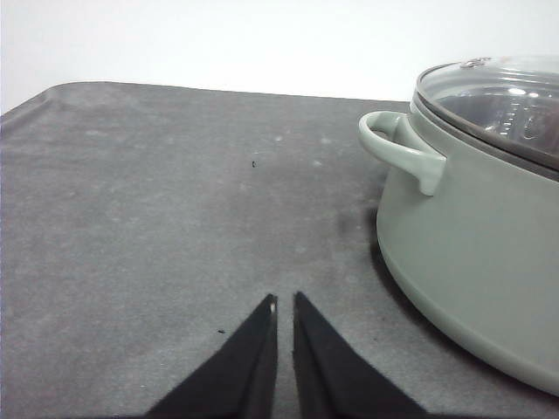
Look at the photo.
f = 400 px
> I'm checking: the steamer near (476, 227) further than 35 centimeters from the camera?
no
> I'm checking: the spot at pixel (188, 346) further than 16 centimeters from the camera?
yes
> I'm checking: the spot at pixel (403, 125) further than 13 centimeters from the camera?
yes
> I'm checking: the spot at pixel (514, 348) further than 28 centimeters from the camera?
no
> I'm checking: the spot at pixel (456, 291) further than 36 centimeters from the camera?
no
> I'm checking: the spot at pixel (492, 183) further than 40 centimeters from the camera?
no
